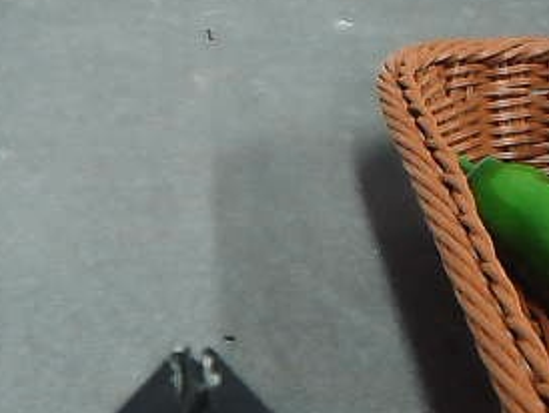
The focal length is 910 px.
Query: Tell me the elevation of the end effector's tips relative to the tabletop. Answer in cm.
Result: The drop is 11.4 cm.
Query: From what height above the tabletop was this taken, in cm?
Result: It's 21.1 cm up.
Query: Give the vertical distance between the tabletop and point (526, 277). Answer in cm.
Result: It's 1.9 cm up.
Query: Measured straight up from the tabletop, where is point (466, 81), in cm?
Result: Its height is 4.8 cm.
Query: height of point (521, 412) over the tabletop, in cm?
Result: Its height is 5.5 cm.
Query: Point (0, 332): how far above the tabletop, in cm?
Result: It's 0.0 cm up.
